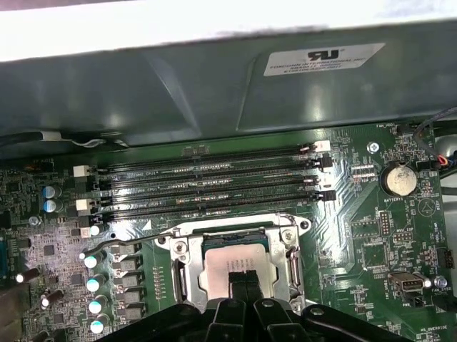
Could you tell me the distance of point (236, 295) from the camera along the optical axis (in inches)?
5.17

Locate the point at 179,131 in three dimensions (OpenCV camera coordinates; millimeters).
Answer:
(-26, -23, 156)

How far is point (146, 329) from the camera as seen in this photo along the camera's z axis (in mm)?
94

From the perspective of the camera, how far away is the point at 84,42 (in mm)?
39

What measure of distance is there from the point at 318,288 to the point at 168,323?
12.4 cm

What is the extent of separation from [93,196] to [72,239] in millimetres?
36

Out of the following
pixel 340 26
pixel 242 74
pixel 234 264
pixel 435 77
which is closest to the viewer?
pixel 340 26

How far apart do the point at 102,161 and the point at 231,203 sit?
0.089 meters

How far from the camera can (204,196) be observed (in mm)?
186

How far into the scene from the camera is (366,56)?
0.079m

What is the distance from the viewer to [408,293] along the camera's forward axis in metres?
0.185

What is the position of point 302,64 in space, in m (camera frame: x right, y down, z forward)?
(0.021, -0.031, 0.080)

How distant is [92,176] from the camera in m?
0.175

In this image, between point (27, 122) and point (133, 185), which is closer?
point (27, 122)

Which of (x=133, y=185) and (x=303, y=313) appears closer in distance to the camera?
(x=303, y=313)

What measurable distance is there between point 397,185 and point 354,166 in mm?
29

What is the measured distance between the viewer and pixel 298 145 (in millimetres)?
186
